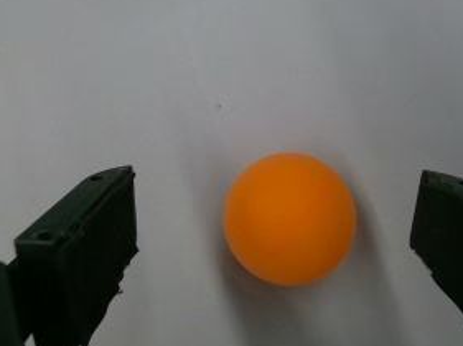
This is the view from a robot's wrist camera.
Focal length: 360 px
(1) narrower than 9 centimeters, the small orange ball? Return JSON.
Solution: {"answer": true}
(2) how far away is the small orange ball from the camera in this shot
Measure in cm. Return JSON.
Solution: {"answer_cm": 9.6}
